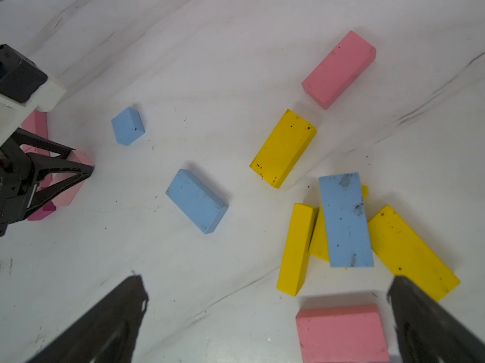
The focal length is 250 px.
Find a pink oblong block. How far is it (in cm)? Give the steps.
Location: (341, 331)
Opposite edges: (299, 340), (383, 332)
Apparent size = √((383 - 299)² + (340 - 332)²) = 84 px
Actual size ≈ 5.9 cm
Depth = focal length · actual size / apparent size = 250 · 5.9 / 84 = 17.6 cm
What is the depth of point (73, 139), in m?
0.337
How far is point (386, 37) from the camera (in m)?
0.224
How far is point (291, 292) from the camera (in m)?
0.184
